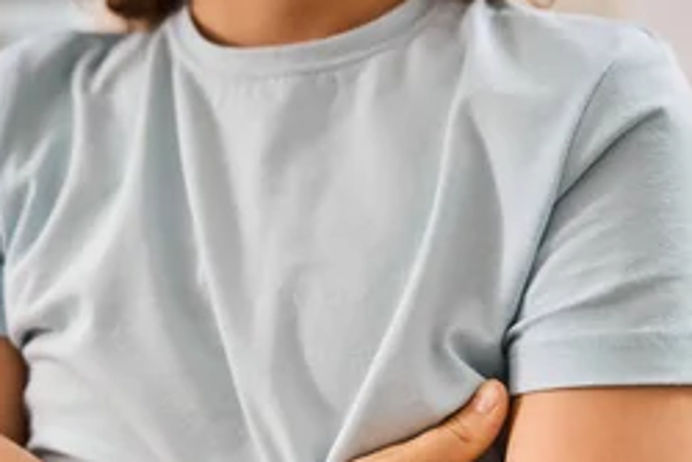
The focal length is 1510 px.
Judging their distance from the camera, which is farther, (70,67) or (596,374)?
(70,67)

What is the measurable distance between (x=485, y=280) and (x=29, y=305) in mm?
220

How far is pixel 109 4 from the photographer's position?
0.84 metres

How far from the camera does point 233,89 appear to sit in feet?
2.35

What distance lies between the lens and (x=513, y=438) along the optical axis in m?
0.62

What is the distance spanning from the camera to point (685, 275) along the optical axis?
2.05 ft

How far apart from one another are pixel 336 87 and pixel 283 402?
15cm

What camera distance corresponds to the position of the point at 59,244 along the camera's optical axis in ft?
2.34

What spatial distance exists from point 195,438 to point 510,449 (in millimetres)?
139

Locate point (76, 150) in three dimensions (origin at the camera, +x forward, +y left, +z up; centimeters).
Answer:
(73, 13, 4)

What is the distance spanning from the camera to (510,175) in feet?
2.11

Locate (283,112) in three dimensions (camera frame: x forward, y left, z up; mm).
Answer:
(697, 29, 55)

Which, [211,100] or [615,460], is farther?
[211,100]

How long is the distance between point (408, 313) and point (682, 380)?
11 cm

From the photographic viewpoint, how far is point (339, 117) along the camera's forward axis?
2.26 feet

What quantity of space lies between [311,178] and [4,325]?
0.17 m

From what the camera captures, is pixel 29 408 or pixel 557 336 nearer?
pixel 557 336

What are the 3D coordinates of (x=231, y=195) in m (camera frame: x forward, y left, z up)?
(0.70, 0.05, 0.02)

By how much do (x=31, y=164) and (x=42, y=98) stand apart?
0.04m

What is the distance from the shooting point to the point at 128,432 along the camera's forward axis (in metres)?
0.67

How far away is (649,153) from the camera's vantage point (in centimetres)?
64
